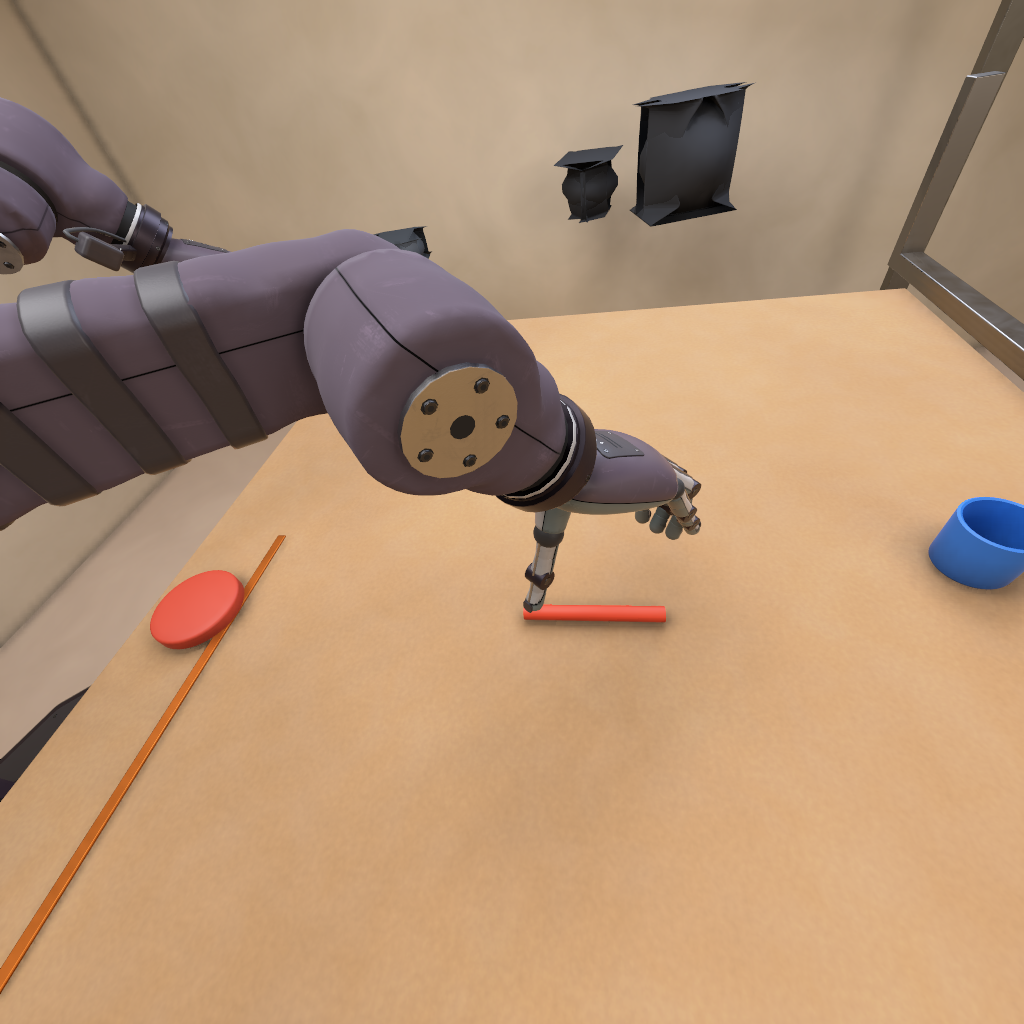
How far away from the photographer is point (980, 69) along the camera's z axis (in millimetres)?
1086

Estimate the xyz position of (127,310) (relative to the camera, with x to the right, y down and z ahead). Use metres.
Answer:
(-0.137, -0.072, 0.161)

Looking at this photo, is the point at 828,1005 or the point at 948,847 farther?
the point at 948,847

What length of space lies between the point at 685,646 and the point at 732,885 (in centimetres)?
17.6

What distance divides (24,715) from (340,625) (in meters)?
1.530

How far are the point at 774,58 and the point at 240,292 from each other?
1.972 metres

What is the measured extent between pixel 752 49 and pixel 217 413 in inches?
77.76

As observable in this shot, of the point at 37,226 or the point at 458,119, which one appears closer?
the point at 37,226

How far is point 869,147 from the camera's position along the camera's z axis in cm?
148.0

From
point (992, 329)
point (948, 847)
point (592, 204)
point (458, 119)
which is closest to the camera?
point (948, 847)

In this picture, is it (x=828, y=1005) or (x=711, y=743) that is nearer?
(x=828, y=1005)

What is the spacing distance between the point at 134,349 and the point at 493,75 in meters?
1.901

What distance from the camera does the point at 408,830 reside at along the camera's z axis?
0.357 meters

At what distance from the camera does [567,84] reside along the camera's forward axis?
1.471m

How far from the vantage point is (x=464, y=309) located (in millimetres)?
143

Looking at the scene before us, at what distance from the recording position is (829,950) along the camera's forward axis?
0.282 metres

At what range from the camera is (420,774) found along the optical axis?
1.261 ft

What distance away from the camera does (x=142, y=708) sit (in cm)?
46.4

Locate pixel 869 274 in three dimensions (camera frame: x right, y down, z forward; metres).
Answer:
(1.374, -0.913, 1.739)

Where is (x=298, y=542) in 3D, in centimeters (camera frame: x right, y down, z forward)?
(-28.4, 4.1, 60.1)

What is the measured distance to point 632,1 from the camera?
4.344 feet

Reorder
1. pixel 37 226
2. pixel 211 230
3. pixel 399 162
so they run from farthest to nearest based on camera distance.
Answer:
pixel 211 230, pixel 399 162, pixel 37 226

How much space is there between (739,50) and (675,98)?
469mm
